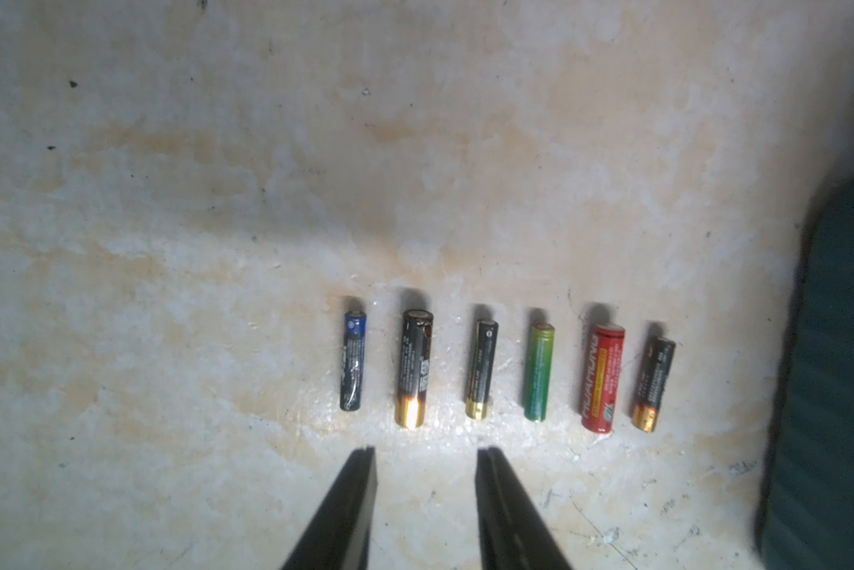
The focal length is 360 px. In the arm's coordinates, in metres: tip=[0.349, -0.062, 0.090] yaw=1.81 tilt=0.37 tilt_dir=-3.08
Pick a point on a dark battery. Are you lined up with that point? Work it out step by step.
Dark battery: at (478, 390)
Going straight down, the gripper lands at: (426, 367)
Gap right in the image ~ 0.025 m
Gap up in the image ~ -0.012 m
Image right, in the arm's axes = (cos(yaw), sin(yaw)) = (cos(1.81), sin(1.81)) = (-0.237, 0.972)
Image up, in the arm's axes = (-sin(yaw), cos(yaw)) = (-0.972, -0.237)
Move = gap right * image right + gap up * image up = 0.025 * (-0.237, 0.972) + (-0.012) * (-0.972, -0.237) = (0.006, 0.027) m
New position = tip + move = (0.349, -0.062) + (0.006, 0.027) = (0.355, -0.035) m
Length of the move = sqrt(0.006**2 + 0.027**2) = 0.028 m
Lined up (within 0.02 m)? 0.028 >= 0.02, so no
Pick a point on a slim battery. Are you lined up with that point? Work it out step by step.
Slim battery: at (353, 350)
Going straight down, the gripper lands at: (426, 367)
Gap right in the image ~ -0.031 m
Gap up in the image ~ 0.008 m
Image right, in the arm's axes = (cos(yaw), sin(yaw)) = (cos(1.81), sin(1.81)) = (-0.237, 0.972)
Image up, in the arm's axes = (-sin(yaw), cos(yaw)) = (-0.972, -0.237)
Move = gap right * image right + gap up * image up = -0.031 * (-0.237, 0.972) + 0.008 * (-0.972, -0.237) = (0.000, -0.032) m
New position = tip + move = (0.349, -0.062) + (0.000, -0.032) = (0.349, -0.094) m
Length of the move = sqrt(0.000**2 + (-0.032)**2) = 0.032 m
Lined up (within 0.02 m)? 0.032 >= 0.02, so no
